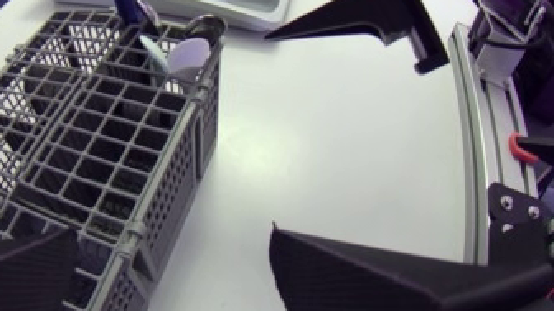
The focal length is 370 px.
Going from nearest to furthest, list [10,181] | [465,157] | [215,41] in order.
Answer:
[10,181] → [215,41] → [465,157]

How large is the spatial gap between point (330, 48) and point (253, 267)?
287 millimetres

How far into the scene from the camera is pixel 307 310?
8.9 centimetres

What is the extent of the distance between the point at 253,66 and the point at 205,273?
0.237 metres

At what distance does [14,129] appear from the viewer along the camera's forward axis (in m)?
0.182

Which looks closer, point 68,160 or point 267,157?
point 68,160

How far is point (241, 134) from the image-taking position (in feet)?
1.166

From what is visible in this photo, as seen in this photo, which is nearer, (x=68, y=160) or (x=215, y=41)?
(x=68, y=160)

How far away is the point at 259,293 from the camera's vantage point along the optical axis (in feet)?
0.895

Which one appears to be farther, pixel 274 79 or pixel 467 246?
pixel 274 79

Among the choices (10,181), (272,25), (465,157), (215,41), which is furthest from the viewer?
(272,25)

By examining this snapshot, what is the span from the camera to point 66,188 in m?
0.168

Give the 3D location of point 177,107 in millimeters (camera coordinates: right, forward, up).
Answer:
(-59, 214, 28)

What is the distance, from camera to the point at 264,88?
395 millimetres

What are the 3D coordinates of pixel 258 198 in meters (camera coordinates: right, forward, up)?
(-0.016, 0.320, -0.037)

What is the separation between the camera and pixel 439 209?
0.342 meters

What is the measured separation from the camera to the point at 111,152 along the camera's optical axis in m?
0.196

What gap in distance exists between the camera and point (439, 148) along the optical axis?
38.6 centimetres

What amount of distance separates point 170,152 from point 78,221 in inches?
2.40

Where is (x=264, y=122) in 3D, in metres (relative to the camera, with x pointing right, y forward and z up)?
(-0.012, 0.368, 0.032)

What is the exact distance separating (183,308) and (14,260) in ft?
0.715

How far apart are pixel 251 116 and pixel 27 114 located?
220 mm

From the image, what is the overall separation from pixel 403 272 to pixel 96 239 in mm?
141
